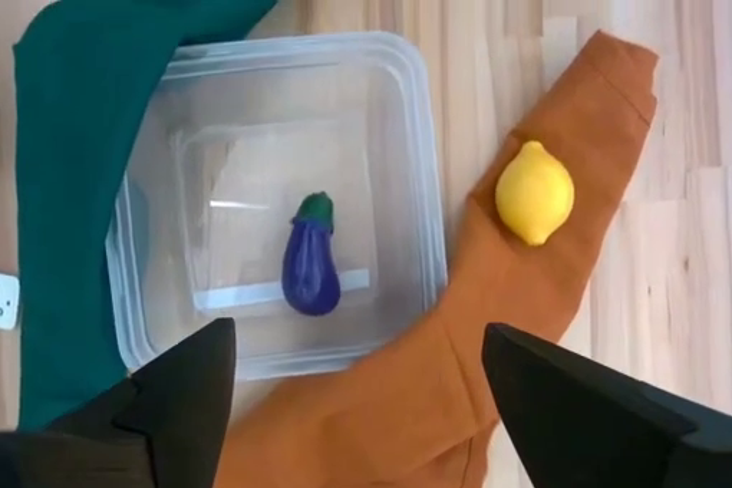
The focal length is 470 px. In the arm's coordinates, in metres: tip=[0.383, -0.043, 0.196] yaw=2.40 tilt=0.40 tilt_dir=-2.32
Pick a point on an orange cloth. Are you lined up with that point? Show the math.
Orange cloth: pixel (431, 402)
Spot straight below the gripper: (328, 307)
Error right in the picture ≈ 0.054 m
Error up in the picture ≈ -0.048 m
Picture right, in the arm's axes = (cos(yaw), sin(yaw)) = (cos(2.40), sin(2.40)) = (-0.737, 0.675)
Picture up, in the arm's axes = (-sin(yaw), cos(yaw)) = (-0.675, -0.737)
Move = error right · picture right + error up · picture up = 0.054 · (-0.737, 0.675) + (-0.048) · (-0.675, -0.737) = (-0.007, 0.072) m
New position = tip + move = (0.383, -0.043) + (-0.007, 0.072) = (0.376, 0.029) m
Distance to move = √((-0.007)² + 0.072²) = 0.072 m
Lined up (within 0.02 m)? 0.072 ≥ 0.02, so no
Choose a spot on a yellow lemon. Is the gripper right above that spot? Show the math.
Yellow lemon: pixel (534, 194)
Spot straight below the gripper: (328, 307)
Error right in the picture ≈ 0.121 m
Error up in the picture ≈ 0.068 m
Picture right, in the arm's axes = (cos(yaw), sin(yaw)) = (cos(2.40), sin(2.40)) = (-0.737, 0.675)
Picture up, in the arm's axes = (-sin(yaw), cos(yaw)) = (-0.675, -0.737)
Move = error right · picture right + error up · picture up = 0.121 · (-0.737, 0.675) + 0.068 · (-0.675, -0.737) = (-0.135, 0.032) m
New position = tip + move = (0.383, -0.043) + (-0.135, 0.032) = (0.248, -0.011) m
Distance to move = √((-0.135)² + 0.032²) = 0.139 m
Lined up (within 0.02 m)? 0.139 ≥ 0.02, so no
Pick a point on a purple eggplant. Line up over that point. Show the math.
Purple eggplant: pixel (313, 266)
Spot straight below the gripper: (328, 307)
Error right in the picture ≈ -0.009 m
Error up in the picture ≈ 0.024 m
Picture right, in the arm's axes = (cos(yaw), sin(yaw)) = (cos(2.40), sin(2.40)) = (-0.737, 0.675)
Picture up, in the arm's axes = (-sin(yaw), cos(yaw)) = (-0.675, -0.737)
Move = error right · picture right + error up · picture up = -0.009 · (-0.737, 0.675) + 0.024 · (-0.675, -0.737) = (-0.010, -0.024) m
New position = tip + move = (0.383, -0.043) + (-0.010, -0.024) = (0.373, -0.067) m
Distance to move = √((-0.010)² + (-0.024)²) = 0.026 m
Lined up before moving (within 0.02 m)? 0.026 ≥ 0.02, so no
